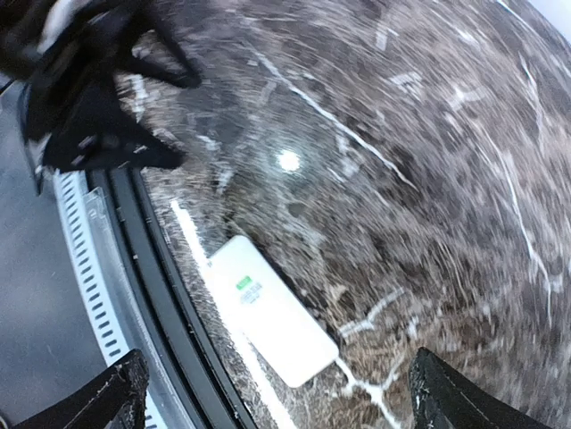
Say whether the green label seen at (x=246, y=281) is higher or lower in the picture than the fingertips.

higher

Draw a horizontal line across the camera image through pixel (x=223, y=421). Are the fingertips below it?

no

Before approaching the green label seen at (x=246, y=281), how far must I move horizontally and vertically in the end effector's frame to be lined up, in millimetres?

left 27 / down 74

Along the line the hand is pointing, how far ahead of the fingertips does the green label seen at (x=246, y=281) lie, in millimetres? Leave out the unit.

146

